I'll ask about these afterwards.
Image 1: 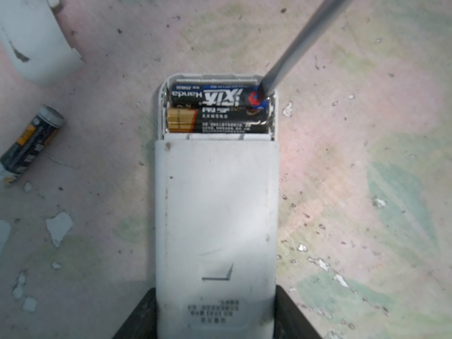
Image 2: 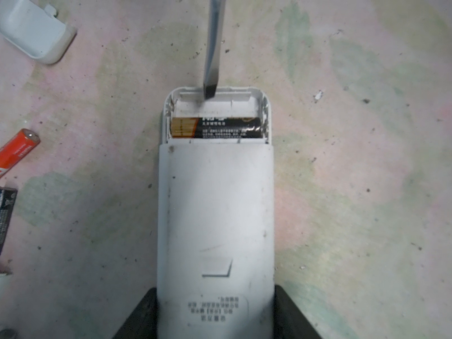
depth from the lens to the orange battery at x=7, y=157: Approx. 11.1 cm.
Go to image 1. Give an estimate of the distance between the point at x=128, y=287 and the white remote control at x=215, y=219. Approx. 6.0 cm.
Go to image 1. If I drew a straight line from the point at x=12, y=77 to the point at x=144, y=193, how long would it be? Approx. 8.6 cm.
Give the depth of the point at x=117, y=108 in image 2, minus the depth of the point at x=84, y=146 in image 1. 2.5 cm.
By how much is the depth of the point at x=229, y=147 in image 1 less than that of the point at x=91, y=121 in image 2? 3.9 cm.
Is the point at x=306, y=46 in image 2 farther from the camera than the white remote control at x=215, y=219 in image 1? Yep.
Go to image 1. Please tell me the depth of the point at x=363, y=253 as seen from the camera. Approx. 9.8 cm.
